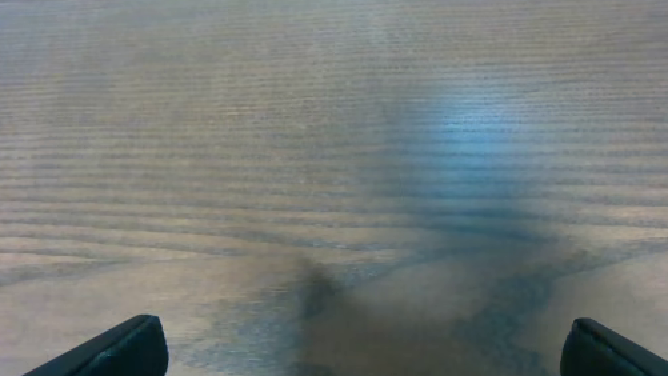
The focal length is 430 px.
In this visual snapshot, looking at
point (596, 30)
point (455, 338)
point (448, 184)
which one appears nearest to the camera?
point (455, 338)

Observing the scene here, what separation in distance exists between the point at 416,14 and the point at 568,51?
0.278 ft

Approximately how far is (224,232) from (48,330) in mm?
85

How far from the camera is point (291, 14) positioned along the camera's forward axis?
26.0 centimetres

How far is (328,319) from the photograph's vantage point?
178 mm

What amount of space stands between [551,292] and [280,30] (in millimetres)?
199

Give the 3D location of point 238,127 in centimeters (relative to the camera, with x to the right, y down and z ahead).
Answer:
(-4.9, -3.2, 22.8)

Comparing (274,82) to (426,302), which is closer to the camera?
(426,302)

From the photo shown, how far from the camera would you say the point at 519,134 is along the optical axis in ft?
0.660

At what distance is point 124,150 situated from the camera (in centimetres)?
23.3

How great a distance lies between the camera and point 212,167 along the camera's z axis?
0.220 metres

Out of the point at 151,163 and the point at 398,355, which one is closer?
the point at 398,355

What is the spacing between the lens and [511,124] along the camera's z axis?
204 millimetres

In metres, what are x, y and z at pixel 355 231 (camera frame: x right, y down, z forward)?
(0.010, 0.019, 0.193)

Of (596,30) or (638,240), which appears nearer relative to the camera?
(638,240)

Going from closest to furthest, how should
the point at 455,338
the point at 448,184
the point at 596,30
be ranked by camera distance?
the point at 455,338 → the point at 448,184 → the point at 596,30

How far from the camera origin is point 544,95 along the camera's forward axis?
20.8 cm

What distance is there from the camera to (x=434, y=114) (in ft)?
0.700

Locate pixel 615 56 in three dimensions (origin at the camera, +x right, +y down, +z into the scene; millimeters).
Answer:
(144, -67, 212)

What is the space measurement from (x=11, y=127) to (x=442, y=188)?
0.789 feet

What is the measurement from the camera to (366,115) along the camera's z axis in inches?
8.63

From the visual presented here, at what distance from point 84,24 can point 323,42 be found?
15.9cm

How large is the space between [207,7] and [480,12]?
16.6 cm
